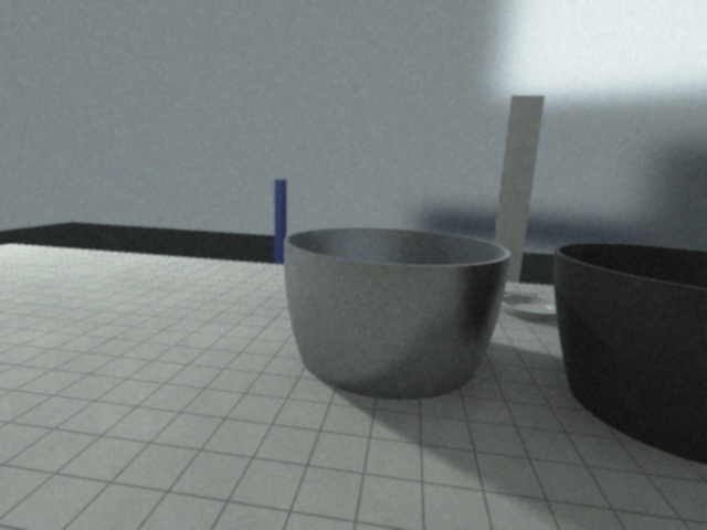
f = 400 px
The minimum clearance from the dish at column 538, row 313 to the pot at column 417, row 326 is 8.7 cm.
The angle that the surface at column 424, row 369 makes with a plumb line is 14°.
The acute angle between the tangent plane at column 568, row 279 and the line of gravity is 7°.
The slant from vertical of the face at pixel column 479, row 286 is 2°.
